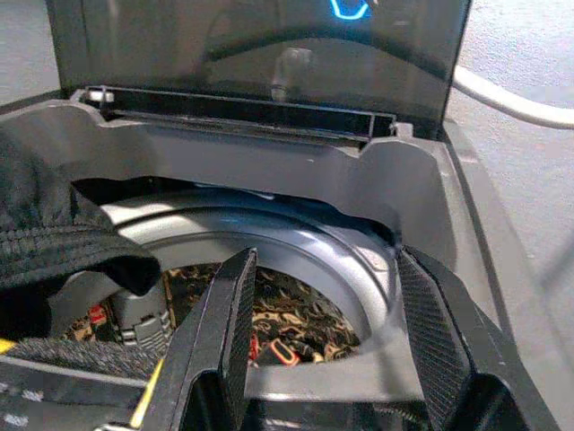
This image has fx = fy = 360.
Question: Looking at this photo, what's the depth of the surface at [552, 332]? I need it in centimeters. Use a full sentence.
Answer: The range from the camera to the surface at [552, 332] is 12.7 cm.

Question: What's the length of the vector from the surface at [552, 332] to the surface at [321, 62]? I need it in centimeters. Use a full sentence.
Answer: The vector from the surface at [552, 332] to the surface at [321, 62] has a length of 30.0 cm.

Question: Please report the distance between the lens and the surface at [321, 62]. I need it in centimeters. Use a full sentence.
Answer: The camera sees the surface at [321, 62] at a depth of 35.3 cm.

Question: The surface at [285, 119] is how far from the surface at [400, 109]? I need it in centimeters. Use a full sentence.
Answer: The 3D distance between the surface at [400, 109] and the surface at [285, 119] comes to 11.4 cm.

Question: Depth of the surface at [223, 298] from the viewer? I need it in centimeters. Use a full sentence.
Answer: The surface at [223, 298] lies at roughly 8.4 cm from the camera.

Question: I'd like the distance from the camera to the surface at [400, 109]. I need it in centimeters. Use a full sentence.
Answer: From the lens, the surface at [400, 109] is about 35.1 cm away.

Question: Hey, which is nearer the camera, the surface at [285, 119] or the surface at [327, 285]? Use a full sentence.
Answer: Comparing the surface at [285, 119] with the surface at [327, 285], the nearer to the camera is the surface at [285, 119].

